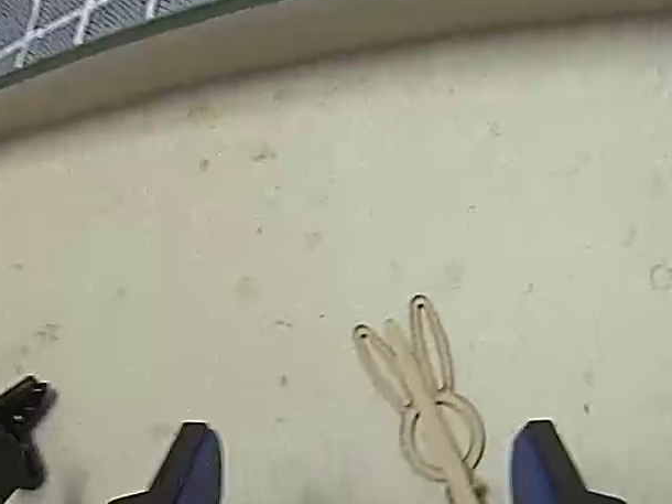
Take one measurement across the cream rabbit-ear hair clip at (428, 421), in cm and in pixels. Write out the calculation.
Real size ≈ 1.9 cm
Edges: (398, 435), (471, 402)
Size in pixels = √((471 − 398)² + (435 − 402)²) = 80 px
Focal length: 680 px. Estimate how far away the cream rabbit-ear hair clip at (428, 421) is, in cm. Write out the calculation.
Distance from the camera = focal length × real size / size in pixels = 680 × 1.9 / 80 = 16.1 cm
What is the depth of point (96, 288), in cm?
20.4
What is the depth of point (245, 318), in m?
0.180
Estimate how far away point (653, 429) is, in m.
0.136
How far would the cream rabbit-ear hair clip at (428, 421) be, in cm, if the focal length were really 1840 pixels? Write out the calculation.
Distance from the camera = focal length × real size / size in pixels = 1840 × 1.9 / 80 = 43.7 cm
